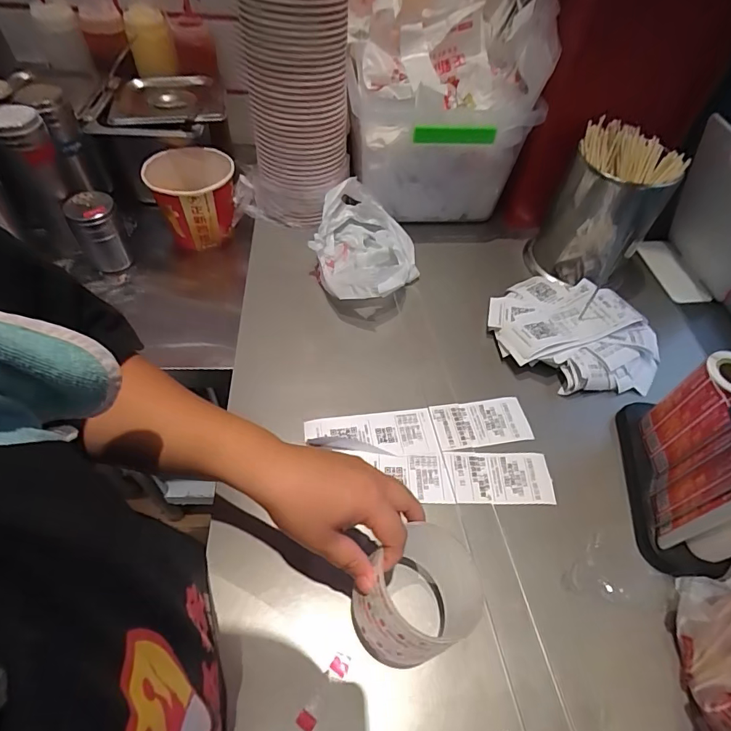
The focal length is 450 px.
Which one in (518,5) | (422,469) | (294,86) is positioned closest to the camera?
(422,469)

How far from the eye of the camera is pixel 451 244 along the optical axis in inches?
27.60

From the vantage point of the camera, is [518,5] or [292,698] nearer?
[292,698]

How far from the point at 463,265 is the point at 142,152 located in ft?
1.779

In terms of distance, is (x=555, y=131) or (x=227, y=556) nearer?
(x=227, y=556)

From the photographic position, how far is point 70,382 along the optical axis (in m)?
0.210

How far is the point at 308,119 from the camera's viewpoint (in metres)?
0.773

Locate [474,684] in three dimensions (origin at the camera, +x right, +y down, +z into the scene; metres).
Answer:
(0.088, 0.257, 0.361)

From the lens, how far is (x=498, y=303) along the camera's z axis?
1.956 feet

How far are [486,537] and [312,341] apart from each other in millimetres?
318

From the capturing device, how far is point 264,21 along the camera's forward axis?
0.585 m

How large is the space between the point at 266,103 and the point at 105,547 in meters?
0.806

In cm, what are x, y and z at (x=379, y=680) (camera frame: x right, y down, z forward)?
(1.1, 25.0, 35.6)

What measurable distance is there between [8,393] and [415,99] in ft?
1.736

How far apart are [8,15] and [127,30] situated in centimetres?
18.3

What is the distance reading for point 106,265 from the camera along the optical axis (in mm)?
682

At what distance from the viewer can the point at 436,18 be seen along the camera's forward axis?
62.9cm

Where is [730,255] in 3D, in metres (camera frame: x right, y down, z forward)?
(0.485, -0.146, 0.596)

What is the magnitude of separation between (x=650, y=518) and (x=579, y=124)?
507 mm

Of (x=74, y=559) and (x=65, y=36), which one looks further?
(x=65, y=36)

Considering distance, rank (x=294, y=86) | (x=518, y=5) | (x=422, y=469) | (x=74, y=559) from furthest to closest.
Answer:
(x=294, y=86) > (x=518, y=5) > (x=422, y=469) > (x=74, y=559)

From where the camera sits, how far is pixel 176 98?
0.731 meters

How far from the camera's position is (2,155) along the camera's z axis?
0.568 metres
